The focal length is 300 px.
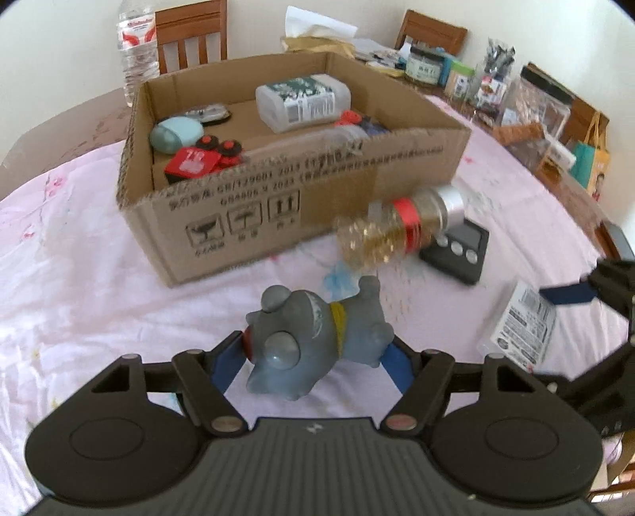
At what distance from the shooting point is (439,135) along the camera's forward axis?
182mm

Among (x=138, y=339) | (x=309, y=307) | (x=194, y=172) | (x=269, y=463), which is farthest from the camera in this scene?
(x=194, y=172)

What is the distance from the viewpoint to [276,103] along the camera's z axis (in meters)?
0.247

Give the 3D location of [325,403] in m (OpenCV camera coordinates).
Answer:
(0.006, 0.075, 0.150)

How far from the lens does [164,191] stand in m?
0.125

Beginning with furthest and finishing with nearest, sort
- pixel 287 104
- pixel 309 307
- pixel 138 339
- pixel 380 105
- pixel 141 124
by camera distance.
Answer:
pixel 380 105 → pixel 287 104 → pixel 141 124 → pixel 138 339 → pixel 309 307

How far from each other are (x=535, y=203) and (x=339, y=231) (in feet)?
0.952

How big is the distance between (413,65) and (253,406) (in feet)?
2.005

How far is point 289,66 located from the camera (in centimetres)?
31.9

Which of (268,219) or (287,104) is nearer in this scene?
(268,219)

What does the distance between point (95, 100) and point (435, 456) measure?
0.683 metres

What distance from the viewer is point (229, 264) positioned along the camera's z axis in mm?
190

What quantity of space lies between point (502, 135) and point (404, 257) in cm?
32.8

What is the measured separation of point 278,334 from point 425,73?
1.898 ft

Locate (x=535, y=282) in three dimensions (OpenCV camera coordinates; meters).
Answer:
(0.202, 0.014, 0.214)

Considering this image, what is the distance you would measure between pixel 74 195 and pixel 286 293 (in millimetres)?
269

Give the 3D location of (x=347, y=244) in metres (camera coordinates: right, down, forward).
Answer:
(0.019, -0.013, 0.170)

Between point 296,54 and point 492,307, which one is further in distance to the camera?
point 296,54

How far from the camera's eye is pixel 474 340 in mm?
179

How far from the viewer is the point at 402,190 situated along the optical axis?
0.213 meters

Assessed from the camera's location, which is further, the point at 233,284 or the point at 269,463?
the point at 233,284

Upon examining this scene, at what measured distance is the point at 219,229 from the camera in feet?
0.528

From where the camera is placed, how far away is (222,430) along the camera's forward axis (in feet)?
0.187
